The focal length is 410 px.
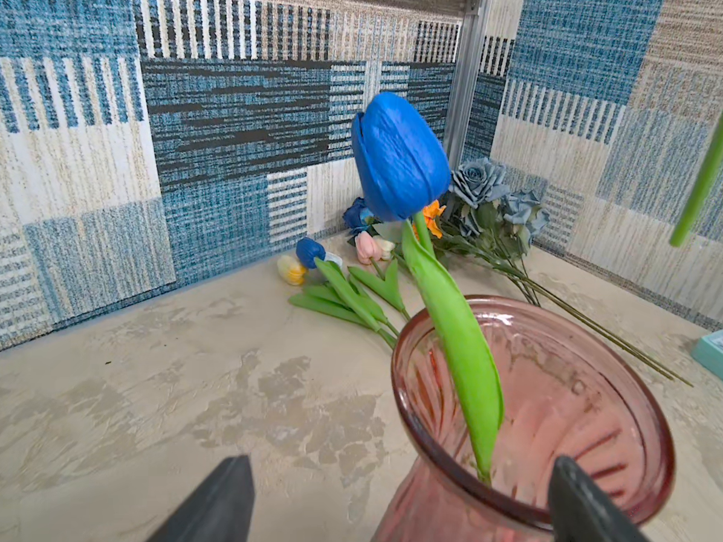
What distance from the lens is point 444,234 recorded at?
1.949 feet

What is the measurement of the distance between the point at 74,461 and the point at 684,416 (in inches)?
22.81

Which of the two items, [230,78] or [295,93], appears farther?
[295,93]

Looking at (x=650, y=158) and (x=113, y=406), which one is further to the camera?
(x=650, y=158)

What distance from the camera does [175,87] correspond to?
468mm

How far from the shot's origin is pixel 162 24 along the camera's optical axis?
0.433 m

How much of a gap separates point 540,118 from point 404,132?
0.684m

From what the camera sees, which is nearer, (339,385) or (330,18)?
(339,385)

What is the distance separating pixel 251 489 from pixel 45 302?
49.0cm

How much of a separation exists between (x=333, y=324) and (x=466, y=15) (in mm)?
598

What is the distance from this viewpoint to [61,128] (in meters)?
0.420

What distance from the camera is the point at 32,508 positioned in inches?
12.65

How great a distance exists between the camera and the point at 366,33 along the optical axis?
0.601 metres

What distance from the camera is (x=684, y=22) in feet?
1.669

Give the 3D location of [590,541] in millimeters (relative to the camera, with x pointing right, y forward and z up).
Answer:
(44, 77, -48)

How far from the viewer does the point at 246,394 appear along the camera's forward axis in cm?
41.1

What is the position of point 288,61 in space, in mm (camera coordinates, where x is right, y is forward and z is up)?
(-96, 542, 264)
